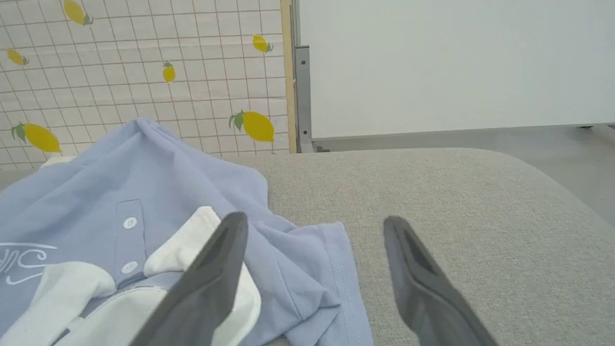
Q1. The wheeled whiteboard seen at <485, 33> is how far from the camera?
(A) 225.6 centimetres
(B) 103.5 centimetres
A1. (B) 103.5 centimetres

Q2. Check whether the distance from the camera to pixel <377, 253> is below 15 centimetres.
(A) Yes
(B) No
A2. (B) No

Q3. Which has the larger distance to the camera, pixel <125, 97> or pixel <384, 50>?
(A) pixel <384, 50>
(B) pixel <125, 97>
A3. (A) pixel <384, 50>

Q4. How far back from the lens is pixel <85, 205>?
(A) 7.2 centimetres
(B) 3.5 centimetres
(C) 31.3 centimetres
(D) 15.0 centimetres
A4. (C) 31.3 centimetres

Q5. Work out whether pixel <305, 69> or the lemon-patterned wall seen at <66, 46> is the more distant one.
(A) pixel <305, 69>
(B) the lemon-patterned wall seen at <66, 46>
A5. (A) pixel <305, 69>

